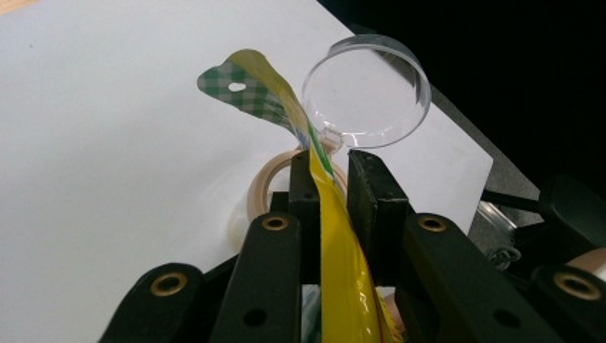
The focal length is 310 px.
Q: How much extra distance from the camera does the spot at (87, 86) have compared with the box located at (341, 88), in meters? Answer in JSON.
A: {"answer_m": null}
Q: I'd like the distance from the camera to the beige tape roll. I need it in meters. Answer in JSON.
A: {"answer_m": 0.206}
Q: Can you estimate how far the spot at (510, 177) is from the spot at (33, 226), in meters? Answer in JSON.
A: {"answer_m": 1.708}
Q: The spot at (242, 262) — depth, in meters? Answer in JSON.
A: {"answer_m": 0.063}
